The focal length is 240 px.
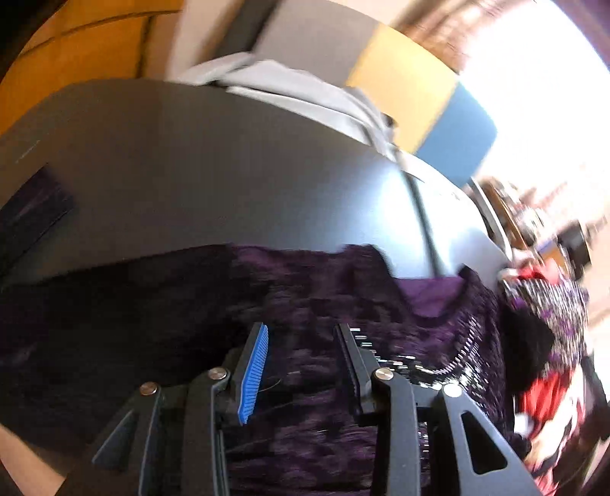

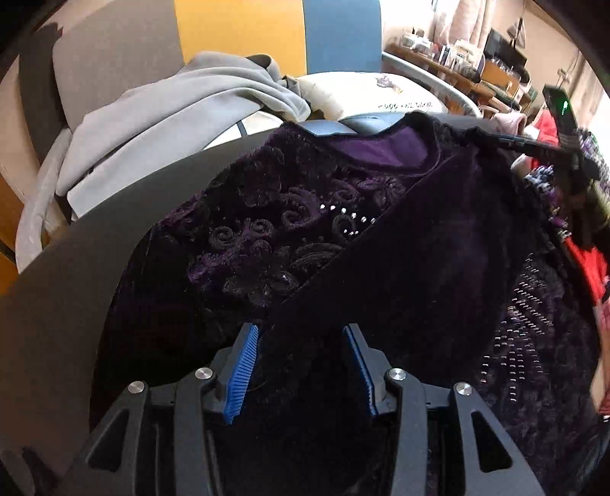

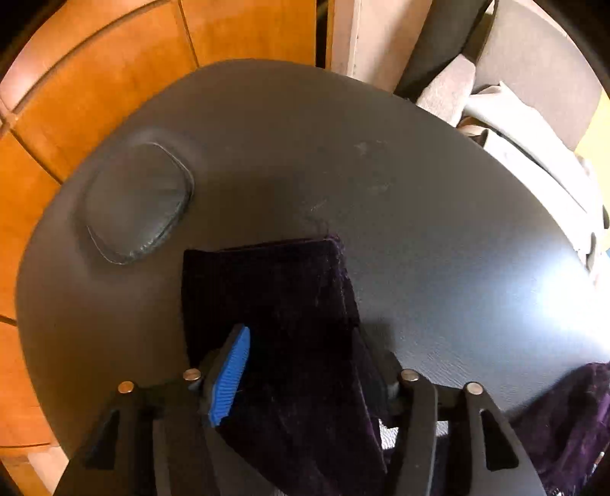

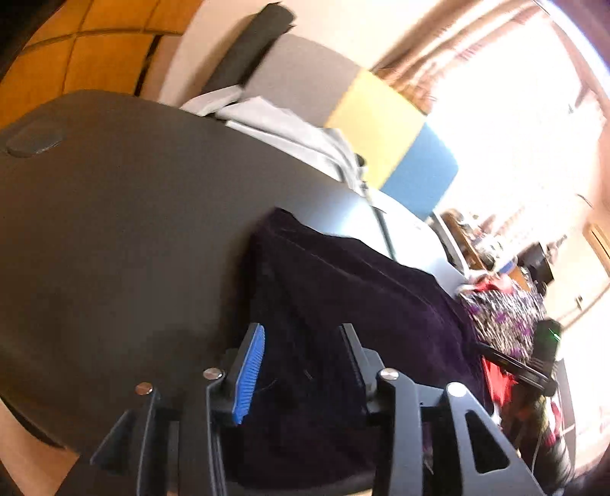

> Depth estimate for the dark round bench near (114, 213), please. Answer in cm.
17.5 cm.
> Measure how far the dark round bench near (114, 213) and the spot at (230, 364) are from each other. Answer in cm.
20.1 cm.
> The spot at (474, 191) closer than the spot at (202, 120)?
No.
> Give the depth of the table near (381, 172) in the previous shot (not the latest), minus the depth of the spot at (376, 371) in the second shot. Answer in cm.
8.0 cm.
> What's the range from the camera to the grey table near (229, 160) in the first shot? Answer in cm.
22.4 cm.
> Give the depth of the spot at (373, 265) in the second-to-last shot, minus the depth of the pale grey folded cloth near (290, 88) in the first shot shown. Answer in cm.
-40.0 cm.
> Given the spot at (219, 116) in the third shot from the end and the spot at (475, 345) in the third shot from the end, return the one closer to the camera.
The spot at (475, 345) in the third shot from the end.
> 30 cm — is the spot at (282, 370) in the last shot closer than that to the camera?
Yes.
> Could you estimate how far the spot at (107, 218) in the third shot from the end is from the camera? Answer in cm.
16.6 cm.
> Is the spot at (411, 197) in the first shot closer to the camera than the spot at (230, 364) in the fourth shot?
No.
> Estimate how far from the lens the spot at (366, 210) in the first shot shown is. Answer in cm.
27.4 cm.
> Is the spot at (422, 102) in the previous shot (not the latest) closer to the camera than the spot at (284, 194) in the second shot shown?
No.
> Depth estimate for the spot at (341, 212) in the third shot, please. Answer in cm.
14.5 cm.
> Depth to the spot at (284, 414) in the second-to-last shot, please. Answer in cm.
10.1 cm.
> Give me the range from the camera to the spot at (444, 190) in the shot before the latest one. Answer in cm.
15.2 cm.
